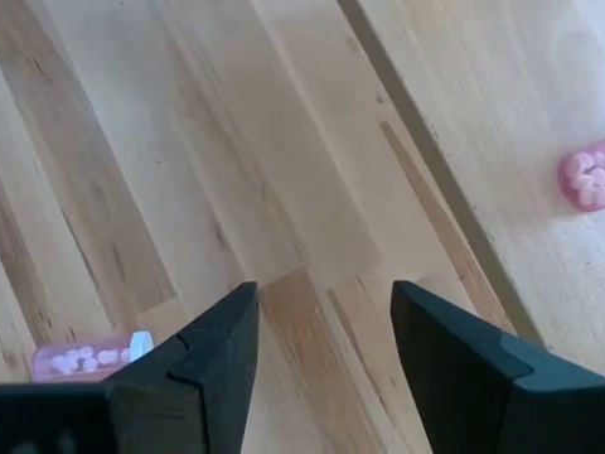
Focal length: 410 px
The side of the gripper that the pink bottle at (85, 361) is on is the left.
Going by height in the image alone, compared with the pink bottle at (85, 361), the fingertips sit higher.
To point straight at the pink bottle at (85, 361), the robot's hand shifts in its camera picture down.
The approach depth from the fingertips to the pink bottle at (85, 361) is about 11 cm.
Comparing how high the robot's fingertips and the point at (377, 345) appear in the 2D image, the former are higher.
